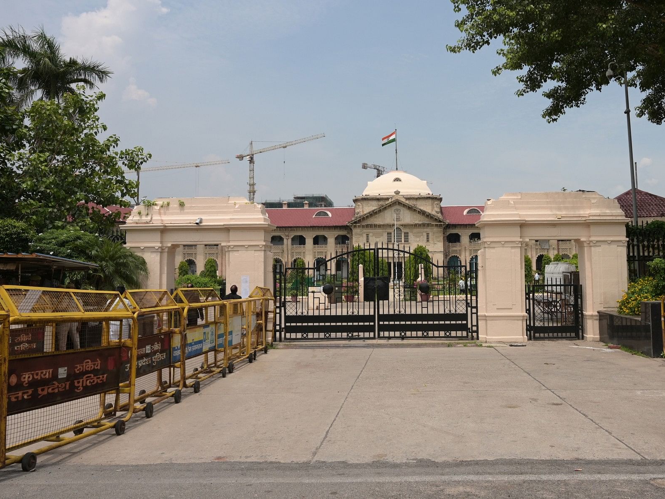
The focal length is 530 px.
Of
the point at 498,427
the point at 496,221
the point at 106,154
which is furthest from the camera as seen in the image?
the point at 106,154

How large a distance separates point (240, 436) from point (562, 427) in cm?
385

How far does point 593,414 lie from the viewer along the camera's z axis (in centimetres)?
665

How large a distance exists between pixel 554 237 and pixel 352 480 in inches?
453

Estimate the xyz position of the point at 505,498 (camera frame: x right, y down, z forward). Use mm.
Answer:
(1426, 2042, 4231)

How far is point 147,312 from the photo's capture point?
774 cm

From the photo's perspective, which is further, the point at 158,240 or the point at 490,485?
the point at 158,240

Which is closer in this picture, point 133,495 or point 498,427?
point 133,495

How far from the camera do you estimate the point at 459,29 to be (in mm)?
13973

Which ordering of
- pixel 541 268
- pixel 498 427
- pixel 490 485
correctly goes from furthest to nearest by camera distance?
pixel 541 268
pixel 498 427
pixel 490 485

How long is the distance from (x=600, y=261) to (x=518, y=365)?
5.44m

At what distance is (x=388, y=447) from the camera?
570 centimetres

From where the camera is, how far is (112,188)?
68.7 ft

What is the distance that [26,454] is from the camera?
17.7 feet

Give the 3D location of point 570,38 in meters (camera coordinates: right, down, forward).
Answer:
(6.18, -5.47, 13.25)

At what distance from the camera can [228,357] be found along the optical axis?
437 inches

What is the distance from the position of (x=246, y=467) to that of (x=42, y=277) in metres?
14.2

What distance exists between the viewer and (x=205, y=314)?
10081 millimetres

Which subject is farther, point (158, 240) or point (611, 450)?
point (158, 240)

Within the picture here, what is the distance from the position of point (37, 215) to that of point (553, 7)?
1781cm

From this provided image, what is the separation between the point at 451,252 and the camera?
71.5 meters

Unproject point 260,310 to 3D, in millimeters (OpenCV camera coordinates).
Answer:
(-1822, 1557, 13651)

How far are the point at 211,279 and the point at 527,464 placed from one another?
18.3 metres
